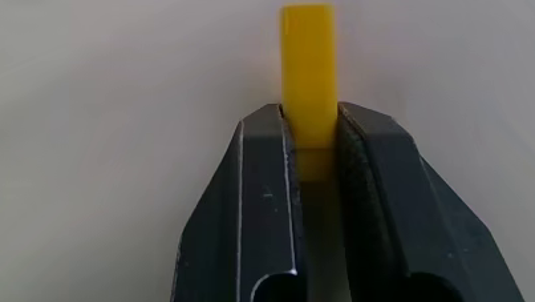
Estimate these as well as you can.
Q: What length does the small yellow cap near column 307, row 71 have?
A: 30 mm
